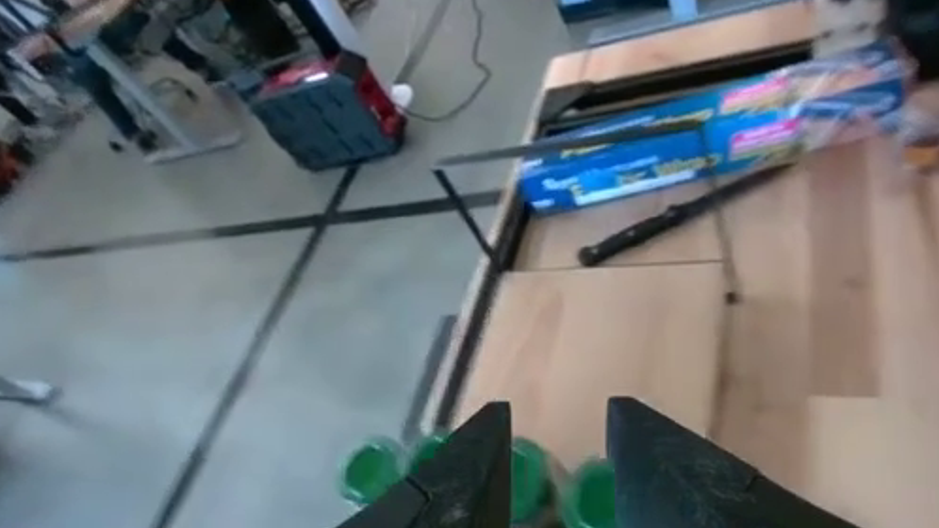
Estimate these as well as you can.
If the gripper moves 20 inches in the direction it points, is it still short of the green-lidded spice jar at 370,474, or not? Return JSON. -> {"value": false}
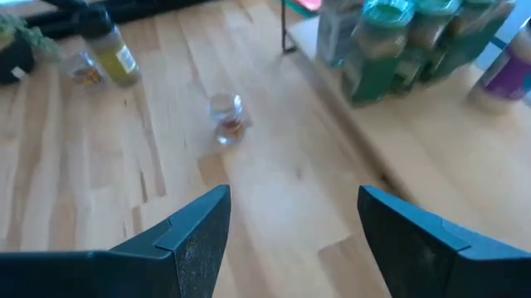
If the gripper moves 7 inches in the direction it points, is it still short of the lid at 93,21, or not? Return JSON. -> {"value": true}
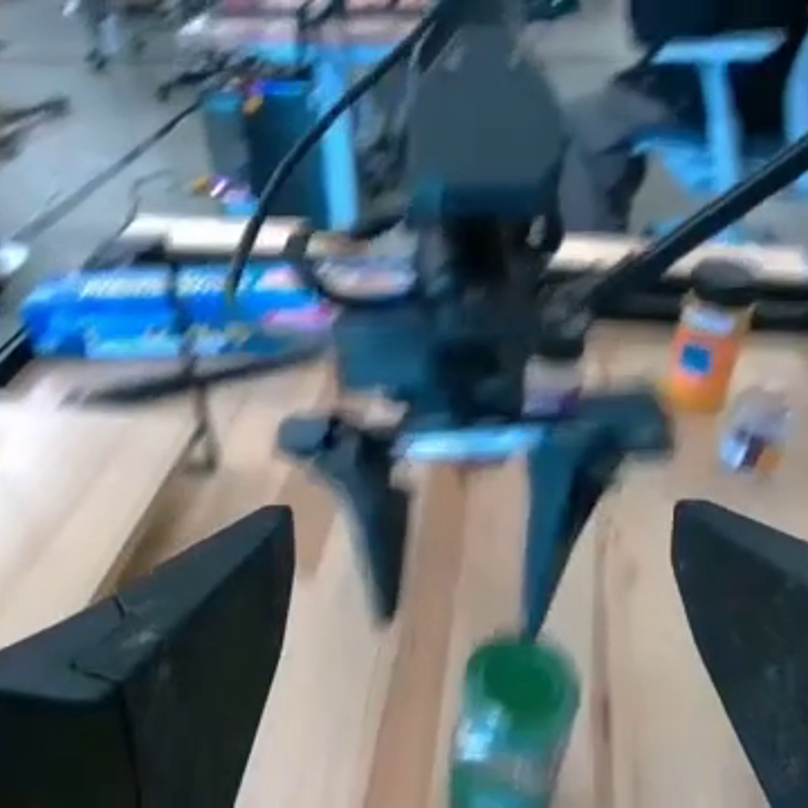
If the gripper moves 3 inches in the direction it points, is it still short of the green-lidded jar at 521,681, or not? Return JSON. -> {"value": true}
